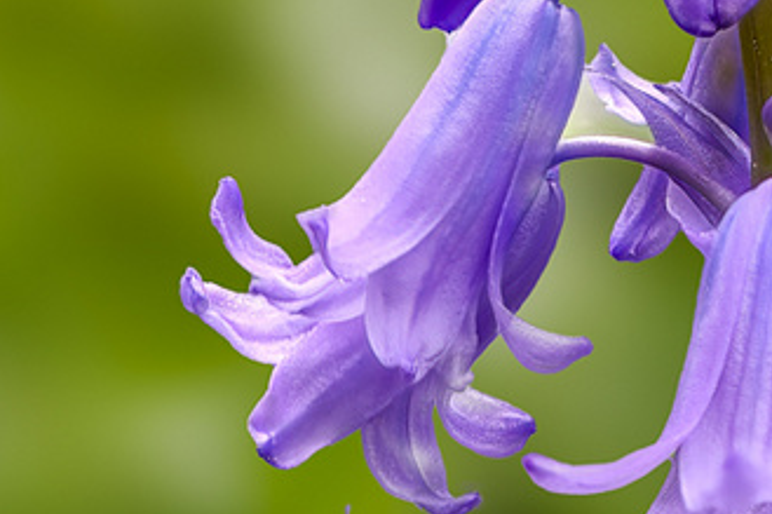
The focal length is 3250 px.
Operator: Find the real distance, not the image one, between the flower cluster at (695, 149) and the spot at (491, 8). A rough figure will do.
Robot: I'd say 1 centimetre.
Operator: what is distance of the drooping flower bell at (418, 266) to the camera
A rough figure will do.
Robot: I'd estimate 13 centimetres.
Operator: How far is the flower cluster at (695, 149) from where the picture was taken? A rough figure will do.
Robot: Depth: 13 centimetres.
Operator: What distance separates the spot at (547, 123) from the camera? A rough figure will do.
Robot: About 13 centimetres from the camera.
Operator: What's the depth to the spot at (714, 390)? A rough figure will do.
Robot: Roughly 12 centimetres from the viewpoint.
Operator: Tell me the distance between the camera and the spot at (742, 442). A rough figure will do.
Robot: 12 centimetres, roughly.
